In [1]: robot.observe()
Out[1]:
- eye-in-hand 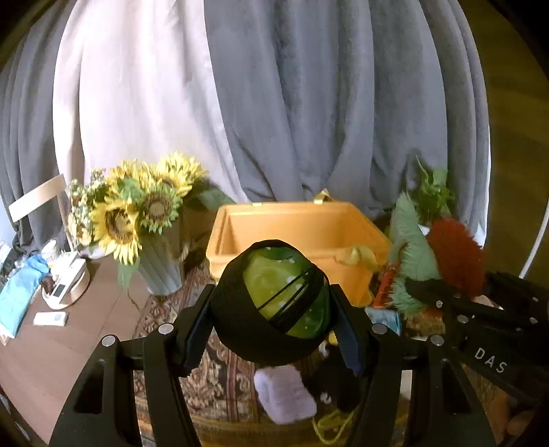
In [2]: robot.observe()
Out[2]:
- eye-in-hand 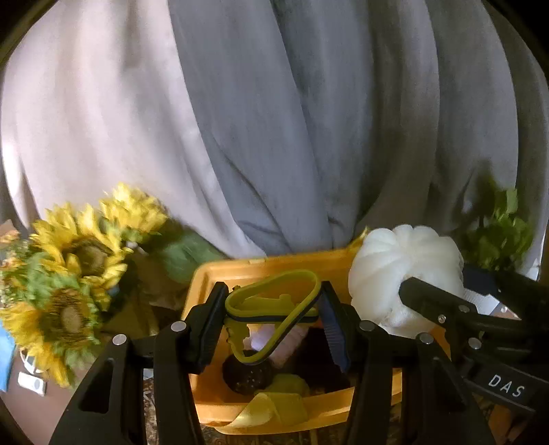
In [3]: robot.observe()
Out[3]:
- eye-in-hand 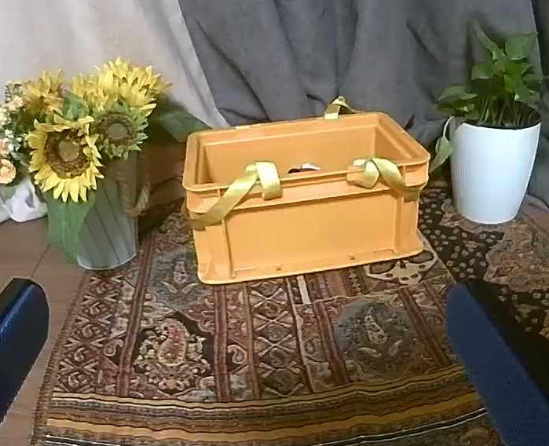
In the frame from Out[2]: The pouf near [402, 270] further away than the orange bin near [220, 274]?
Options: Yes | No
No
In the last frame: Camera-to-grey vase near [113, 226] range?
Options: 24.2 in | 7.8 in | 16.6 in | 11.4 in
24.2 in
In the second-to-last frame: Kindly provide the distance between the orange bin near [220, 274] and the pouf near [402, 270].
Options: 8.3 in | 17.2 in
8.3 in
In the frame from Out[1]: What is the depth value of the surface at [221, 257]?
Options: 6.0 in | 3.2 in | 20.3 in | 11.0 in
11.0 in
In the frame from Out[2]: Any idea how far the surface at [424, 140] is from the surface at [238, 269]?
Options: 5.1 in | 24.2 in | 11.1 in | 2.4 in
11.1 in
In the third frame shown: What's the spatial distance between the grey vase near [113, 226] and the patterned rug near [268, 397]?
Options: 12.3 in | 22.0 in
12.3 in
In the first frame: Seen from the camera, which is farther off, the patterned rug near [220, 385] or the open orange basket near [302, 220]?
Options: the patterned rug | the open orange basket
the open orange basket
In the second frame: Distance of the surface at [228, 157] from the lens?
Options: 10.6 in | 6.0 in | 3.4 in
10.6 in
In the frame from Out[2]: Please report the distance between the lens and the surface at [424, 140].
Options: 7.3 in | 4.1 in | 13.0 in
7.3 in
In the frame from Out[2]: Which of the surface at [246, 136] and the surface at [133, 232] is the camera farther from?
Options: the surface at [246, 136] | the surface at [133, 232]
the surface at [246, 136]
